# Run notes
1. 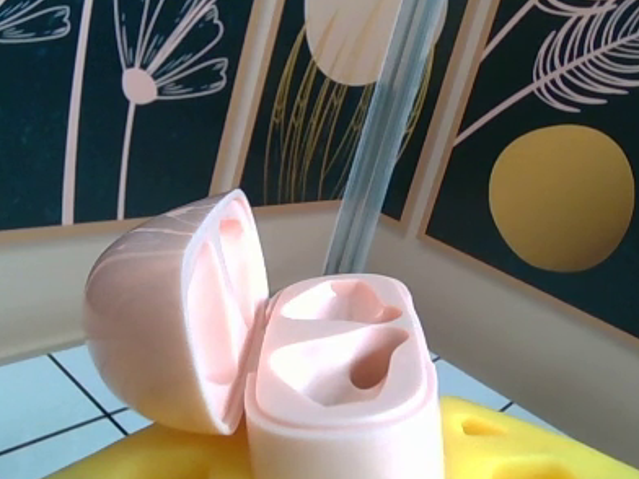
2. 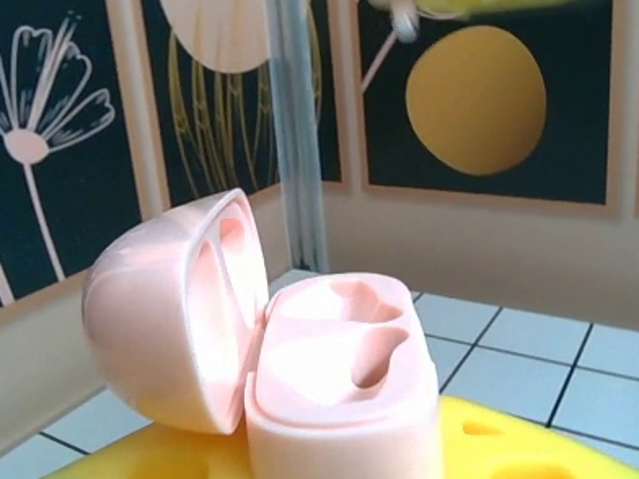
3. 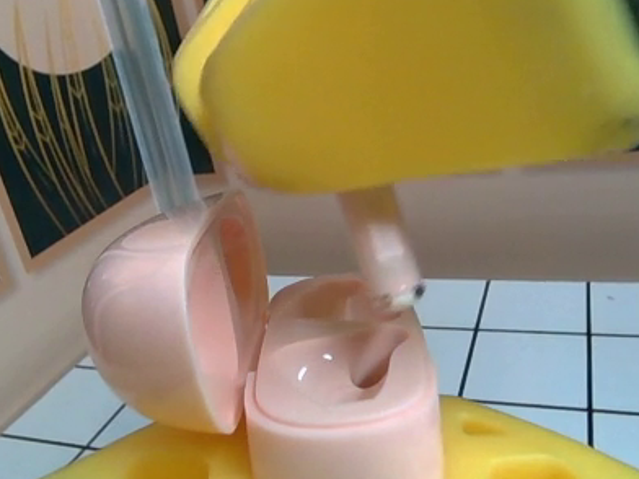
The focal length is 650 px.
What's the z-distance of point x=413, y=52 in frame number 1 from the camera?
Roughly 84.2 cm
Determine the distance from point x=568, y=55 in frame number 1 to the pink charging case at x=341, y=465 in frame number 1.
Roughly 76.7 cm
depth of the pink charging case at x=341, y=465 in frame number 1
Roughly 6.2 cm
